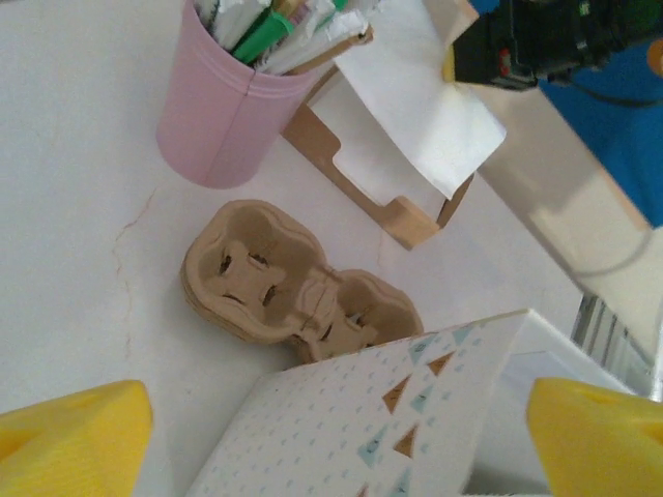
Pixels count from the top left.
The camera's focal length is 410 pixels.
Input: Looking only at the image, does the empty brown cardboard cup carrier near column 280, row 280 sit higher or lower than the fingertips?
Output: Higher
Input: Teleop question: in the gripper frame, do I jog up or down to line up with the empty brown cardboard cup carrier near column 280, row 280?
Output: Down
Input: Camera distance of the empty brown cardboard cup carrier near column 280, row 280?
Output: Approx. 36.8 centimetres
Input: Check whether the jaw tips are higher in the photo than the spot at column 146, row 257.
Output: No
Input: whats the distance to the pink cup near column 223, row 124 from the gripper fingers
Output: Approx. 27.1 centimetres
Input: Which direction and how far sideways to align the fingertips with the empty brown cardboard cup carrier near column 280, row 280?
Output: Left: 5.0 centimetres
